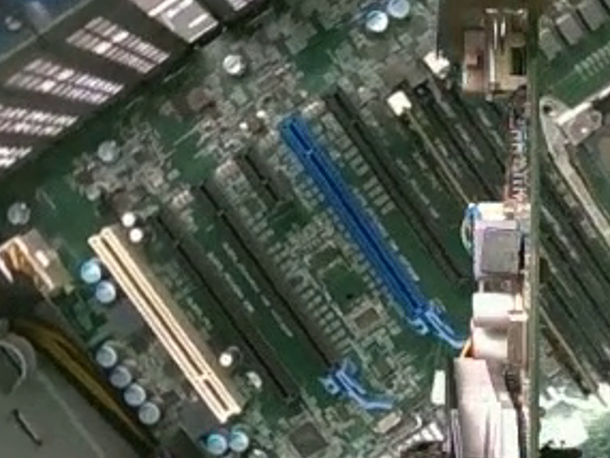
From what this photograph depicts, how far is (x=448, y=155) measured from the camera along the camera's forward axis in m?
0.33

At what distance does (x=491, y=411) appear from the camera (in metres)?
0.14

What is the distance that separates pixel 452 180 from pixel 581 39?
7.6 cm

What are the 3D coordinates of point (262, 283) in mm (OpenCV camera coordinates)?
(-16, 21, 337)

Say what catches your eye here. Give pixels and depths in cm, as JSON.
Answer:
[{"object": "gpu", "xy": [501, 266], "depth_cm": 14.5}, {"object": "green motherboard", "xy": [298, 245], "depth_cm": 33.6}]

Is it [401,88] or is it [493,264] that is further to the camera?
[401,88]

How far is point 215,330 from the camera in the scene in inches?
13.40

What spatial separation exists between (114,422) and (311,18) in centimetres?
17.4

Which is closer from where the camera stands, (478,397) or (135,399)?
(478,397)

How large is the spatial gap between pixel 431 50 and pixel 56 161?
151mm

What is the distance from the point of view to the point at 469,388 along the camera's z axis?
14.9 centimetres

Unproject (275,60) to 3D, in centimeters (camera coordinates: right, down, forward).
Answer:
(-1.1, -6.5, 33.2)

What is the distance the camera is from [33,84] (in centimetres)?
26.2

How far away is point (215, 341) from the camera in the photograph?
1.117ft

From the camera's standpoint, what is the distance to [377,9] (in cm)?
32.7

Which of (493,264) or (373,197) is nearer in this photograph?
(493,264)

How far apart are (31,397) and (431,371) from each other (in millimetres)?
146

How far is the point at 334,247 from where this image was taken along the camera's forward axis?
1.098ft
